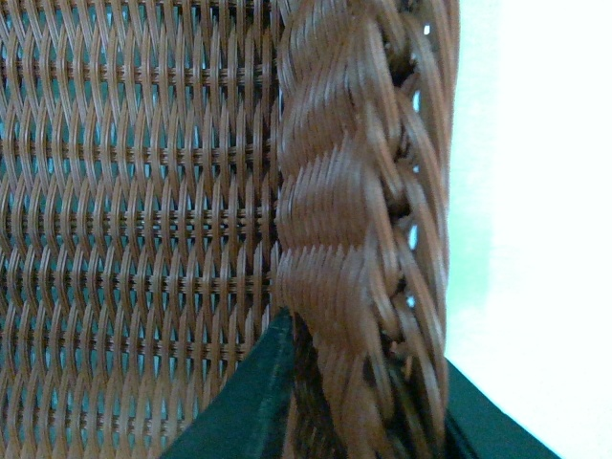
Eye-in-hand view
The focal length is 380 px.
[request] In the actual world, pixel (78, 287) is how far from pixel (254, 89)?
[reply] around 0.099 m
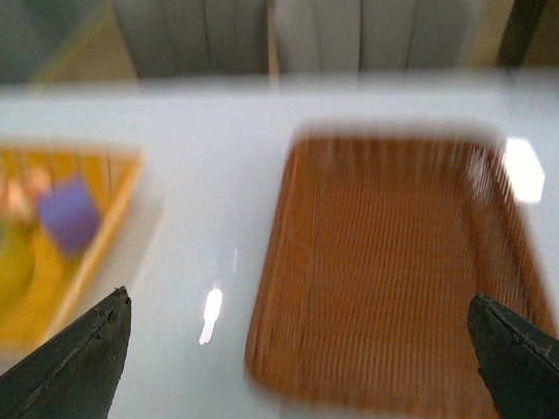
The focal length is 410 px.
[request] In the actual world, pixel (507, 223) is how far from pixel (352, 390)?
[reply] around 0.239 m
